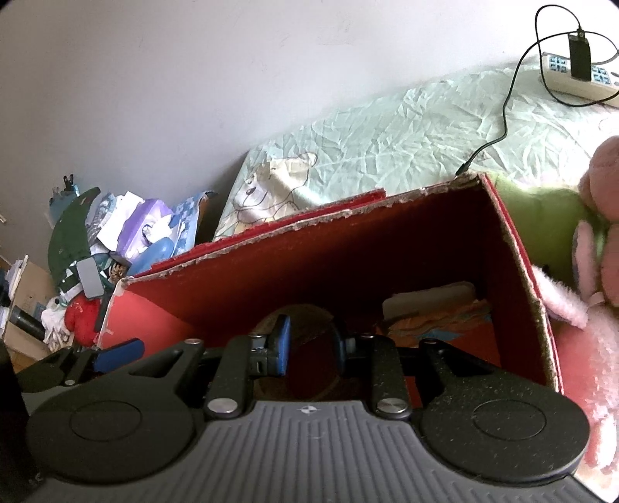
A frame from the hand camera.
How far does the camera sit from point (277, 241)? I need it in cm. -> 16.4 cm
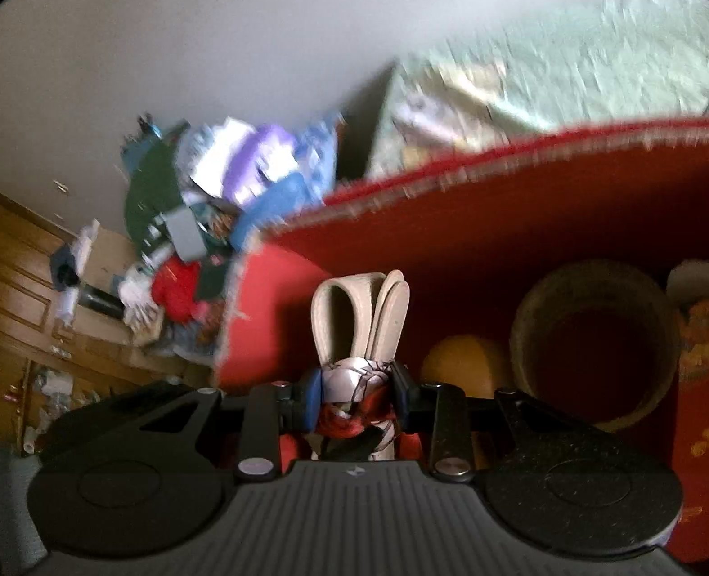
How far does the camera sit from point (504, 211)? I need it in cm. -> 12.1 cm
